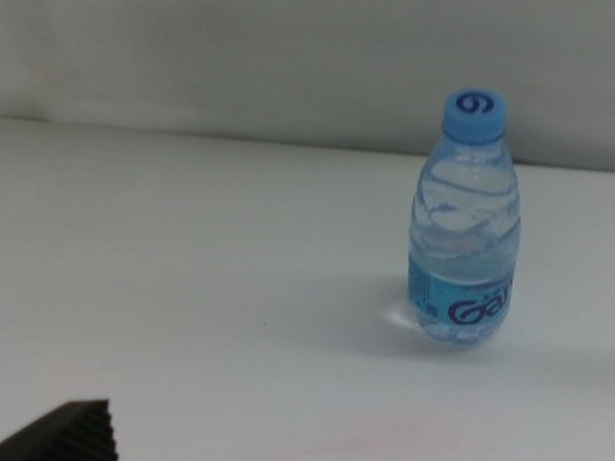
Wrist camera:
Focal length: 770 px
**Question:** Work out the camera-relative left/right, up/down and forward/back move that takes the blue label located at <455, 303> to the spot where the bottle located at <467, 226> is.
**Answer:** Right 0.5 centimeters, up 4.5 centimeters, back 2.9 centimeters

**Question:** From what you can see, is the bottle narrow enough to fit between fingers opened to 8 centimeters? Write 1 for yes and 0 for no.
**Answer:** 1

